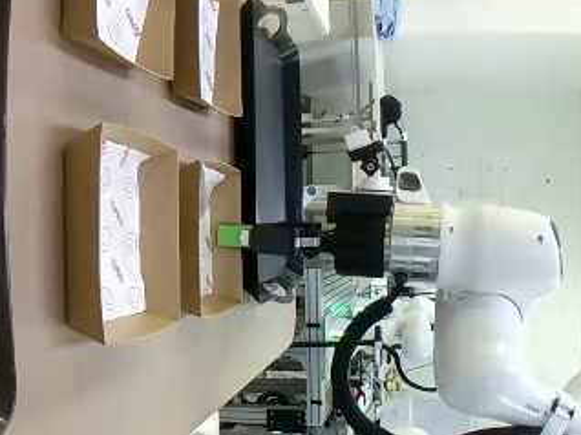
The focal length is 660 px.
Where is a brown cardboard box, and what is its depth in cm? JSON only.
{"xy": [158, 170], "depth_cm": 52.3}
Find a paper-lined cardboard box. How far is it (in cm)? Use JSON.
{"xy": [207, 74], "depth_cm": 63.0}
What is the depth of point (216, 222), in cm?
69.4
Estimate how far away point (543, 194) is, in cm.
466.0
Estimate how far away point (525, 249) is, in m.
0.618
